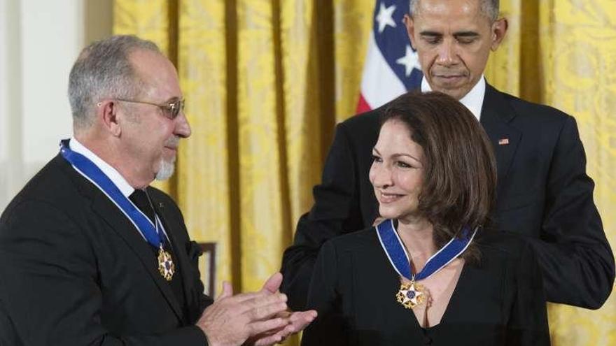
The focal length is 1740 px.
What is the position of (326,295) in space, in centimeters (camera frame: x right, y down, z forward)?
(5, 31, 437)

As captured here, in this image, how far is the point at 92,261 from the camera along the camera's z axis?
4.15 metres

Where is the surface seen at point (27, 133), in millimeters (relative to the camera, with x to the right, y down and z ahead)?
(-1304, -186, 8078)

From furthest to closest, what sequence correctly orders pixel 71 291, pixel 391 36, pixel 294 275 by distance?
pixel 391 36 > pixel 294 275 > pixel 71 291

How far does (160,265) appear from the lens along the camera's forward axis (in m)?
4.42

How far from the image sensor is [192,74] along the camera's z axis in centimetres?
799

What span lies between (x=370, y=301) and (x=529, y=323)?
1.31 feet

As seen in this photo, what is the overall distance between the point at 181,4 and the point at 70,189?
385cm

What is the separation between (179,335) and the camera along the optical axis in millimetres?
4179

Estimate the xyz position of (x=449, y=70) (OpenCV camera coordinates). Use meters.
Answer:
(0.42, -0.31, 5.20)

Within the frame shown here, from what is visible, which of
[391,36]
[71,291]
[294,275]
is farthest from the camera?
[391,36]

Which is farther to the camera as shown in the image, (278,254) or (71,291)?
(278,254)

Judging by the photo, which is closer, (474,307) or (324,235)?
(474,307)

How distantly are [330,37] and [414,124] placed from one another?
3682 millimetres

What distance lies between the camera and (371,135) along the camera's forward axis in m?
5.28

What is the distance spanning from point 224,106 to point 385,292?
373 cm

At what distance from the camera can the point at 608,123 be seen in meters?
7.28

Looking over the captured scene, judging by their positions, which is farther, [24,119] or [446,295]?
[24,119]

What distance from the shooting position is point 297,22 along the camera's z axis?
7.79 m

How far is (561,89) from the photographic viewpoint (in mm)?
7346

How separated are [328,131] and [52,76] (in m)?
1.32

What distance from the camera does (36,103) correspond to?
8091mm

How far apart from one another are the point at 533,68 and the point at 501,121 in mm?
2390
